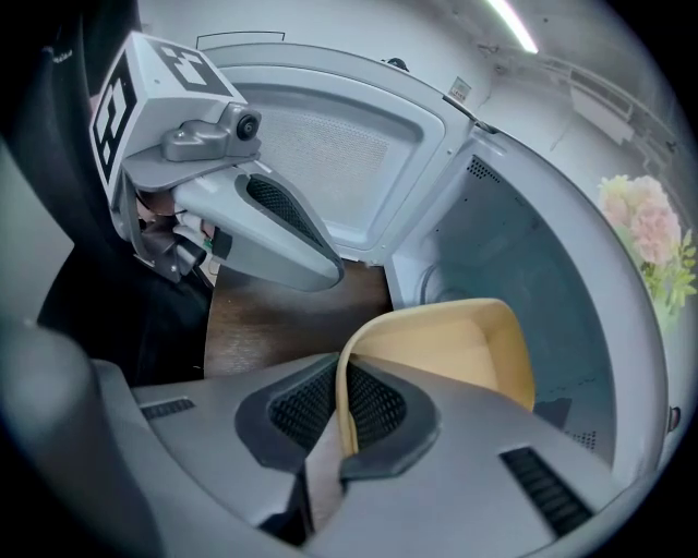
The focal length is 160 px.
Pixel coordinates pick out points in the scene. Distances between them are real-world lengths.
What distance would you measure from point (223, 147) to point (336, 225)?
7.00 inches

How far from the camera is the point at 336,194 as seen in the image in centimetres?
19.4

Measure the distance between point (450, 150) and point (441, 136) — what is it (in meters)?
0.02

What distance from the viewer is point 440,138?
0.12 meters

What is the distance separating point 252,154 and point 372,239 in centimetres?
18.3

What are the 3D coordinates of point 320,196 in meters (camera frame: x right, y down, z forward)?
(-0.035, -0.100, 0.197)

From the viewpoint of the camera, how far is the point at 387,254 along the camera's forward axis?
0.27m

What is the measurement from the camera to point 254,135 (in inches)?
3.27

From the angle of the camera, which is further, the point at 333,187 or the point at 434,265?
the point at 434,265

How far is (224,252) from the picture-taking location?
0.07 m

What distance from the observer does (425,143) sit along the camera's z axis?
0.12 meters

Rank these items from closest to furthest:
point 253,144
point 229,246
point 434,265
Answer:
point 229,246 < point 253,144 < point 434,265

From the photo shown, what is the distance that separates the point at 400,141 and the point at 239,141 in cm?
14.2

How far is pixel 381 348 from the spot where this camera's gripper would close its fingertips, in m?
0.04

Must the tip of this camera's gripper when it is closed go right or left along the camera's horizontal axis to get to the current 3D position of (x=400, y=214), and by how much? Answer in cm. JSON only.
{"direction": "right", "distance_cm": 7.5}

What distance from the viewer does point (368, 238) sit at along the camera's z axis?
24.1cm

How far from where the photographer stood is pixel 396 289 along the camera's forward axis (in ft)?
0.78

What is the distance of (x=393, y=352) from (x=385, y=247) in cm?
16.5

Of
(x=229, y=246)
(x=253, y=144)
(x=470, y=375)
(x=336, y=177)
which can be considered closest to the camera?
(x=229, y=246)

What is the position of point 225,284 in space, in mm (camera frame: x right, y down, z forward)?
(-171, 14, 199)

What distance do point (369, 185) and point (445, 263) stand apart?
8.27 inches

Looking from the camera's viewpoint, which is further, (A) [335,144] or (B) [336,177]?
(B) [336,177]

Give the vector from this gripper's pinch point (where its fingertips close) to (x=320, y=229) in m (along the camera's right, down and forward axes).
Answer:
(-0.013, -0.086, 0.009)

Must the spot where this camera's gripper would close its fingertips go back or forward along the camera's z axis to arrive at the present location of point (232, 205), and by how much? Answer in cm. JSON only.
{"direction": "back", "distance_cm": 4.1}

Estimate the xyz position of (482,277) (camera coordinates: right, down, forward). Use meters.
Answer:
(0.303, 0.005, 0.310)

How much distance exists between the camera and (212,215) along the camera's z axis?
57 millimetres

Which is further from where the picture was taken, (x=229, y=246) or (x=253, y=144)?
(x=253, y=144)
